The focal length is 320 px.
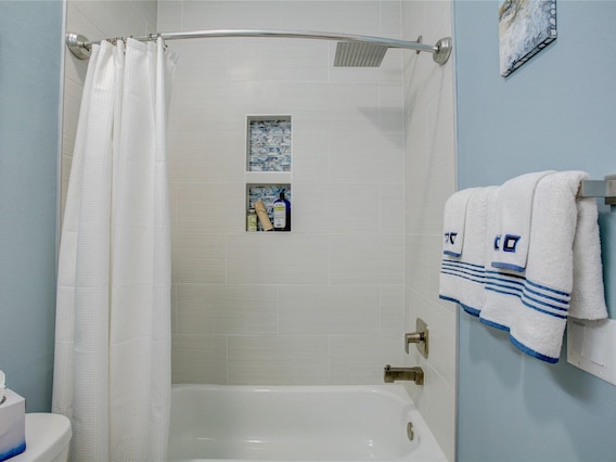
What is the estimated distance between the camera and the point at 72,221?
1112 millimetres

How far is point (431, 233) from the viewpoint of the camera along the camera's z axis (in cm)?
137

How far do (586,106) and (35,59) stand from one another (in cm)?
153

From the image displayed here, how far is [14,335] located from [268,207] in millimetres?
1172

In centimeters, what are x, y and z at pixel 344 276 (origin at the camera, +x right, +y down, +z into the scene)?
(20, 25, 176)

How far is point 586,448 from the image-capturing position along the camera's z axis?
576 mm

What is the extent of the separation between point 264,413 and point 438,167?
4.99ft

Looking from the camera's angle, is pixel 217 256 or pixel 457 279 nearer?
pixel 457 279

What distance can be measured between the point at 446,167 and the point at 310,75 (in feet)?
3.24

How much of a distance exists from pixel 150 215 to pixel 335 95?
118 centimetres

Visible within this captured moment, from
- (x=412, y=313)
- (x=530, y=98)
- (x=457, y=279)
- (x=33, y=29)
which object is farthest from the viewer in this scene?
(x=412, y=313)

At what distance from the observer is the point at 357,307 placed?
69.5 inches

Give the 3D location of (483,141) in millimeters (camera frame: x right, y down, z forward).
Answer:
(519, -265, 945)

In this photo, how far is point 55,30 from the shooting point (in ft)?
3.81

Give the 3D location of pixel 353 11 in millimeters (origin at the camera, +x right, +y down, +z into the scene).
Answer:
(254, -1236, 1808)

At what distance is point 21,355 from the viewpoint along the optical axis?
1.03 m

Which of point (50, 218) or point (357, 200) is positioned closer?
point (50, 218)

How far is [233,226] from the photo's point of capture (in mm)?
1778

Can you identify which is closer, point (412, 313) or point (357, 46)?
point (357, 46)

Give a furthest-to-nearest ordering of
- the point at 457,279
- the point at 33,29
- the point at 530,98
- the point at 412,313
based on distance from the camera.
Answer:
the point at 412,313 > the point at 33,29 > the point at 457,279 > the point at 530,98

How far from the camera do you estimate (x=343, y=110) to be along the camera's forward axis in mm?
1779

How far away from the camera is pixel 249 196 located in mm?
1842

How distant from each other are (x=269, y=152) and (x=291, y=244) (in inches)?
21.5
